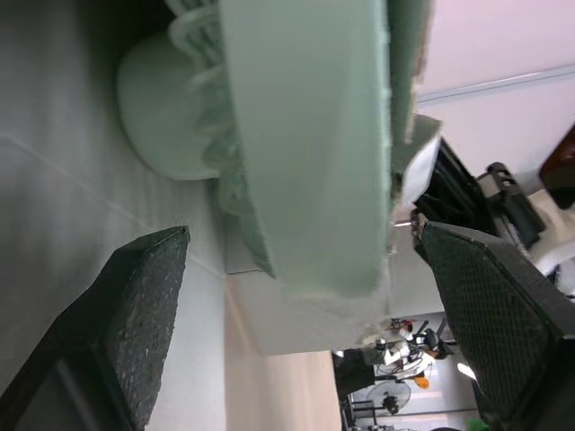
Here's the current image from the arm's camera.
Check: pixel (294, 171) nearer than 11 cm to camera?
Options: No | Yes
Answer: Yes
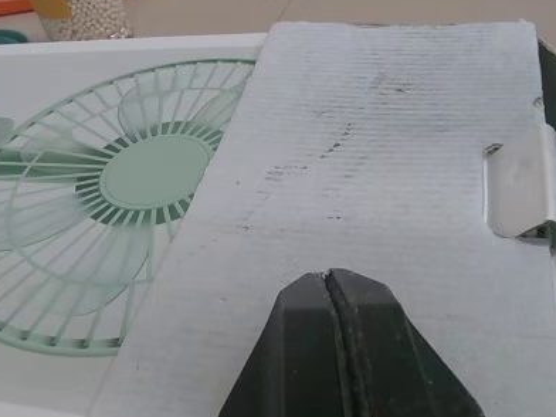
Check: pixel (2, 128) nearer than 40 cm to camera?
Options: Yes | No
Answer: Yes
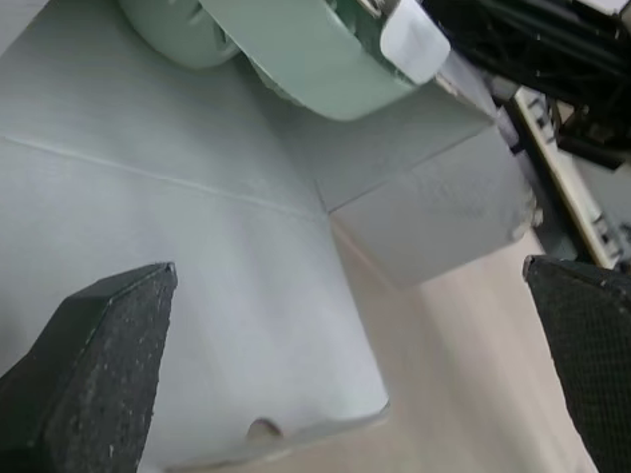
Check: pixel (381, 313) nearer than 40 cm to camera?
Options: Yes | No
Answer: Yes
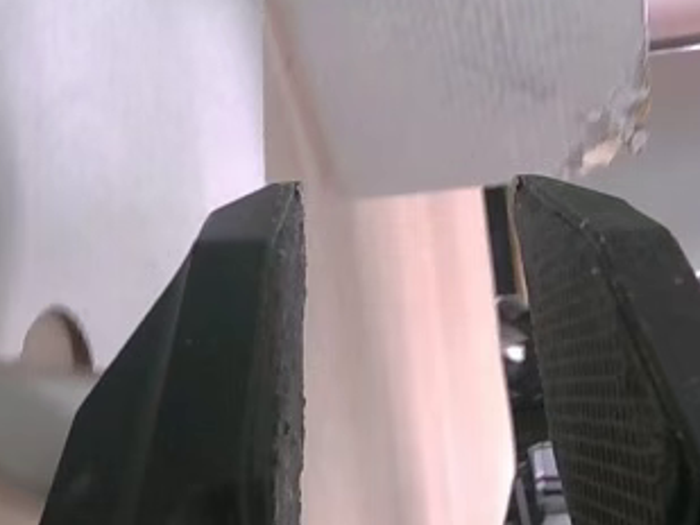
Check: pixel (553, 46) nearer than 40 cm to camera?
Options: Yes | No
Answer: Yes
